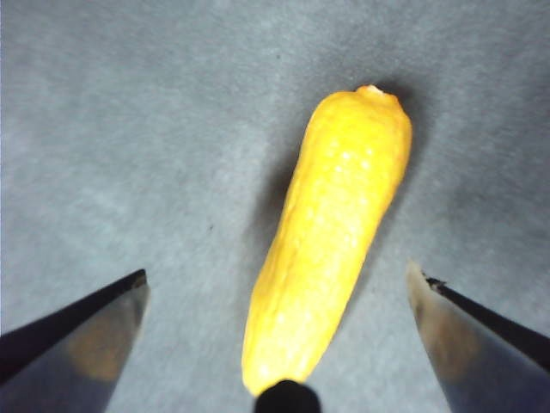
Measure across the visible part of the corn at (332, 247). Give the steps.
Actual size ≈ 3.4 cm
Edges: (278, 229), (364, 258)
Apparent size = √((364 - 278)² + (258 - 229)²) = 91 px
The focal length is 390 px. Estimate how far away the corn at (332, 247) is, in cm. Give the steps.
Depth = focal length · actual size / apparent size = 390 · 3.4 / 91 = 14.6 cm
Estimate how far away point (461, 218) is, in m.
0.165
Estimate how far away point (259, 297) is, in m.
0.149
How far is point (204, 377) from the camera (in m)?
0.192
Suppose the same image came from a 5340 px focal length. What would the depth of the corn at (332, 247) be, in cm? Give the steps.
Depth = focal length · actual size / apparent size = 5340 · 3.4 / 91 = 199.5 cm
